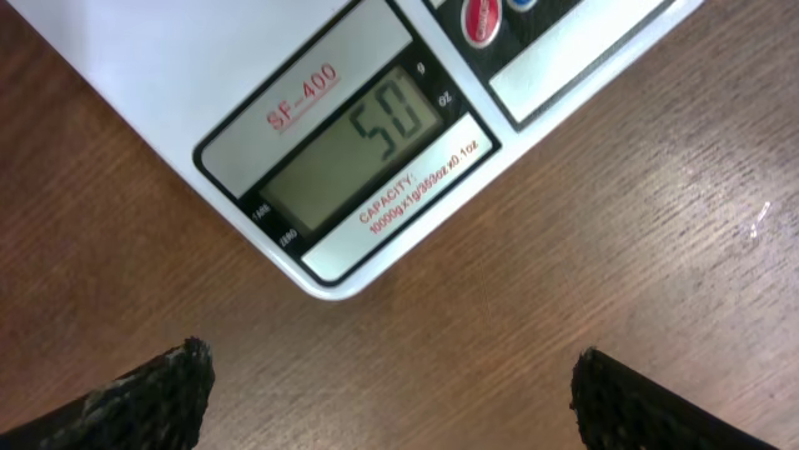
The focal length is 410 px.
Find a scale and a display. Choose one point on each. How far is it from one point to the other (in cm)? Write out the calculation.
Scale: pixel (337, 113), depth ≈ 10.9 cm
Display: pixel (381, 129), depth ≈ 11.2 cm
Offset across the image ≈ 1.2 cm
Depth offset = 11.2 − 10.9 = 0.3 cm
Straight-line distance = √(offset across the image² + depth offset²) = √(1.2² + 0.3²) = 1.2 cm
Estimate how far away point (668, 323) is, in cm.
14.8
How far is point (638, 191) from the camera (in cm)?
13.8
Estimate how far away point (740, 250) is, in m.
0.144
